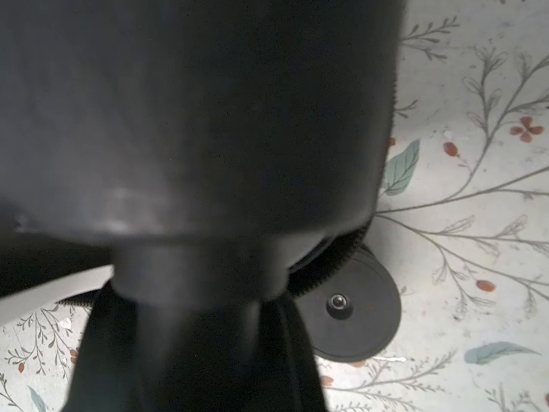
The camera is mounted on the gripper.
How far does the spot at <507, 299> sit from the spot at <459, 45>, in mm?

130 millimeters.

How far does the spot at <194, 406> lie from the point of view of this shot, in mm?

58 millimeters.

I'd like the distance from the camera to the spot at <507, 299>. Give it in mm.

214 millimeters.

Please tell me the depth of the spot at <349, 305> as seen from the camera. Give it in mm.

212 millimeters.

